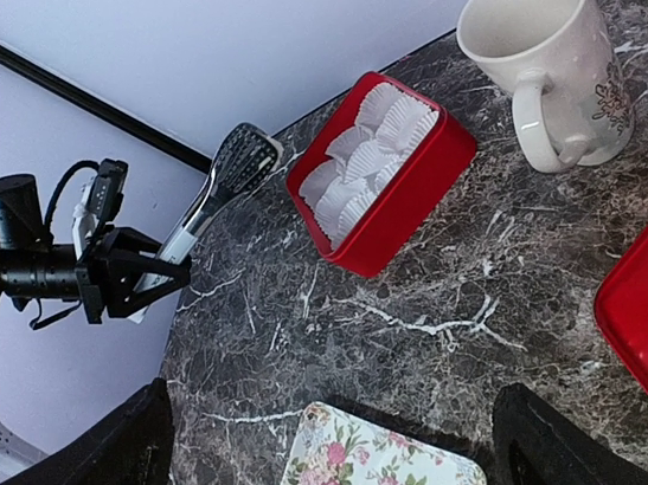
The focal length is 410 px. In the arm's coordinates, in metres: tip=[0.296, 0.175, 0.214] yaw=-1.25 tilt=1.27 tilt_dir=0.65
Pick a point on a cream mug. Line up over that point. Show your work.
Cream mug: at (530, 25)
Where the gripper would land: (568, 426)
Error right in the picture ≈ 0.093 m (measured parallel to the ground, though from here the point appears left of the landing spot)
Error up in the picture ≈ 0.235 m
Picture right, in the arm's axes = (cos(yaw), sin(yaw)) = (cos(-1.25), sin(-1.25)) = (0.315, -0.949)
Picture up, in the arm's axes = (-sin(yaw), cos(yaw)) = (0.949, 0.315)
Move = error right × picture right + error up × picture up = 0.093 × (0.315, -0.949) + 0.235 × (0.949, 0.315) = (0.252, -0.014) m
Target = tip + move = (0.296, 0.175) + (0.252, -0.014) = (0.548, 0.161) m
Distance to move = √(0.252² + (-0.014)²) = 0.252 m
Lined up before the move (within 0.02 m)? 0.252 ≥ 0.02, so no
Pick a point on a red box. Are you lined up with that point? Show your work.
Red box: at (430, 170)
Where the gripper would land: (568, 426)
Error right in the picture ≈ -0.052 m
Error up in the picture ≈ 0.234 m
Picture right, in the arm's axes = (cos(yaw), sin(yaw)) = (cos(-1.25), sin(-1.25)) = (0.315, -0.949)
Picture up, in the arm's axes = (-sin(yaw), cos(yaw)) = (0.949, 0.315)
Move = error right × picture right + error up × picture up = -0.052 × (0.315, -0.949) + 0.234 × (0.949, 0.315) = (0.206, 0.123) m
Target = tip + move = (0.296, 0.175) + (0.206, 0.123) = (0.502, 0.298) m
Distance to move = √(0.206² + 0.123²) = 0.240 m
Lined up (within 0.02 m)? 0.240 ≥ 0.02, so no
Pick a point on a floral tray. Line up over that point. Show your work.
Floral tray: at (340, 451)
Where the gripper would land: (568, 426)
Error right in the picture ≈ -0.212 m
Error up in the picture ≈ 0.013 m (measured parallel to the ground, though from here the point appears below the landing spot)
Picture right, in the arm's axes = (cos(yaw), sin(yaw)) = (cos(-1.25), sin(-1.25)) = (0.315, -0.949)
Picture up, in the arm's axes = (-sin(yaw), cos(yaw)) = (0.949, 0.315)
Move = error right × picture right + error up × picture up = -0.212 × (0.315, -0.949) + 0.013 × (0.949, 0.315) = (-0.054, 0.205) m
Target = tip + move = (0.296, 0.175) + (-0.054, 0.205) = (0.242, 0.380) m
Distance to move = √((-0.054)² + 0.205²) = 0.212 m
Lined up before the move (within 0.02 m)? 0.212 ≥ 0.02, so no
